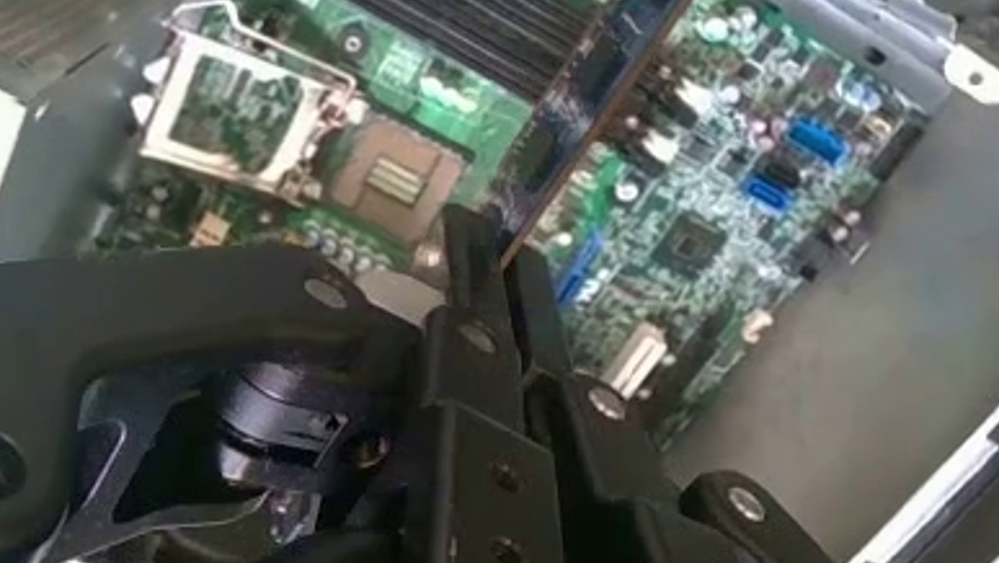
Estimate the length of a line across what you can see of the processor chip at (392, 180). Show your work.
Physical size ≈ 3.9 cm
Opposite edges: (369, 223), (418, 135)
Apparent size = √((418 − 369)² + (223 − 135)²) = 101 px
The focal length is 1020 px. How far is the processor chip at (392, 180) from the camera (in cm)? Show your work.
Distance = focal length × physical size ÷ apparent size = 1020 × 3.9 ÷ 101 = 39.4 cm
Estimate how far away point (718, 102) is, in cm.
36.4
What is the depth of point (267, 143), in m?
0.376
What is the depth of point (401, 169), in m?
0.379
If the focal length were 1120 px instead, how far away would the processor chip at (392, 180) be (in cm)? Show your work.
Distance = focal length × physical size ÷ apparent size = 1120 × 3.9 ÷ 101 = 43.2 cm
